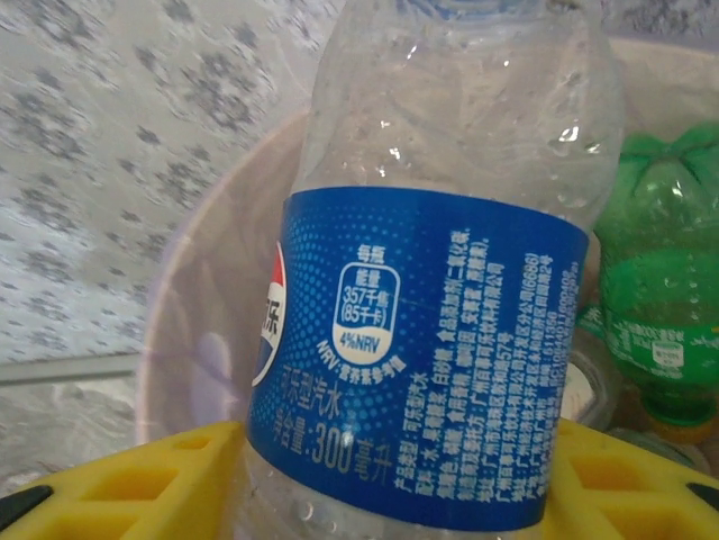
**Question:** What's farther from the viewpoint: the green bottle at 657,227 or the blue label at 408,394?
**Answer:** the green bottle

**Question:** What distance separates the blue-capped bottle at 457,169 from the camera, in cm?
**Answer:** 6.1cm

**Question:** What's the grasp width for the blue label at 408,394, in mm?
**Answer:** 46mm

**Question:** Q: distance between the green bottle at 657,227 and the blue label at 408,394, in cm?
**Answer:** 16.1cm

